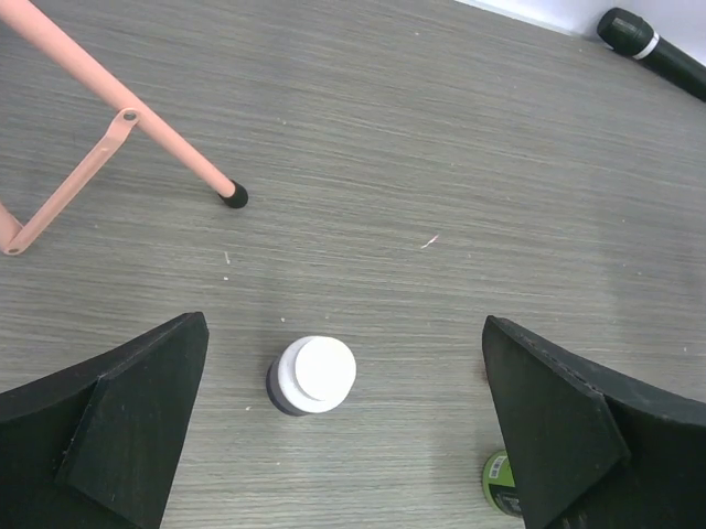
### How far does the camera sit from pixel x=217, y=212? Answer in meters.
Approximately 0.395 m.

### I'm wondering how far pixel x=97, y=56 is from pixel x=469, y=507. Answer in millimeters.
I get 489 mm.

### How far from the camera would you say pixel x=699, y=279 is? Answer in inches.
21.7 in.

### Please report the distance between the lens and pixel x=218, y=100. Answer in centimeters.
It's 43.1 cm away.

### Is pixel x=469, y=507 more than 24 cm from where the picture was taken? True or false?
true

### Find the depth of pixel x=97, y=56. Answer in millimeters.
Close to 407 mm.

